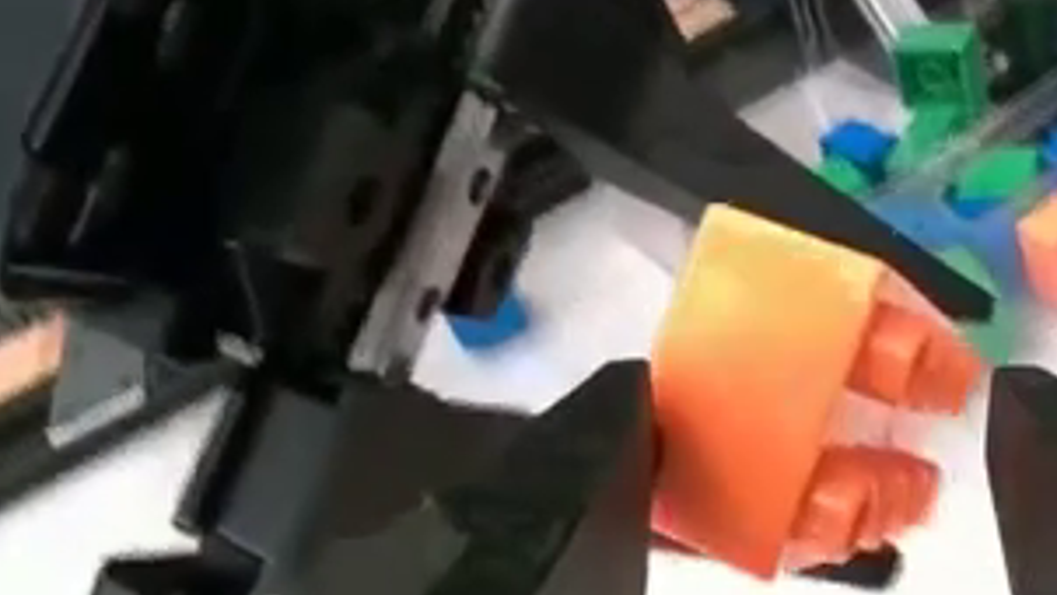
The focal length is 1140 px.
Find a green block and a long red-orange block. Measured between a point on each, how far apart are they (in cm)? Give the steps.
Green block: at (939, 47), depth ≈ 45.1 cm
Long red-orange block: at (799, 327), depth ≈ 10.8 cm
Difference across the image ≈ 12.2 cm
Depth difference = 45.1 - 10.8 = 34.3 cm
Straight-line distance = √(difference across the image² + depth difference²) = √(12.2² + 34.3²) = 36.4 cm
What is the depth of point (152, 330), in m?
0.146
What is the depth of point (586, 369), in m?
0.477
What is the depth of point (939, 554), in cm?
35.0
